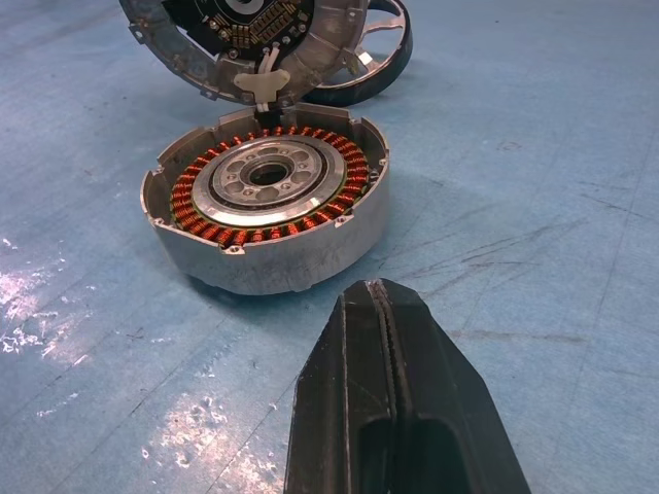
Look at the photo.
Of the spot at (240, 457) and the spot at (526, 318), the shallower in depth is the spot at (240, 457).
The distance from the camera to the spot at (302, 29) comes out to 17 cm.
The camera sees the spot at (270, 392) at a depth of 13 cm.
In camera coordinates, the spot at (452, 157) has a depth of 21 cm.
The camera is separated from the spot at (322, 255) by 14 cm.
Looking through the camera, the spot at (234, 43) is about 17 cm away.
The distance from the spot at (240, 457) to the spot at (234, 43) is 16 cm.
